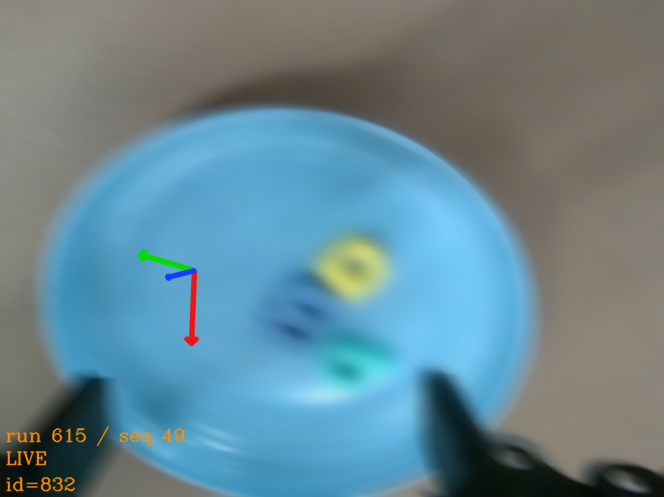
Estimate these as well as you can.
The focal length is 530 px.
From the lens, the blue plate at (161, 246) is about 22.3 cm away.
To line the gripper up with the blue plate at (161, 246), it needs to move 4.9 cm left.
